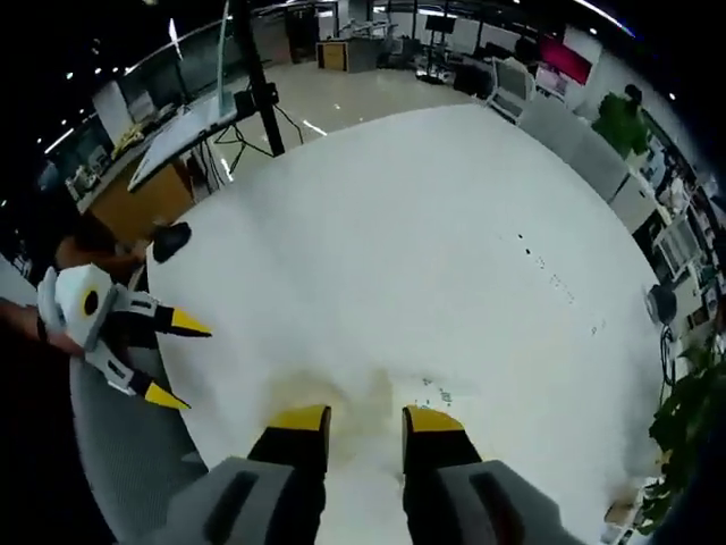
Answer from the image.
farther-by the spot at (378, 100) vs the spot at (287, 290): 190.0 centimetres
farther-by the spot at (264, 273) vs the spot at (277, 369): 5.9 centimetres
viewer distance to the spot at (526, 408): 24.0 centimetres
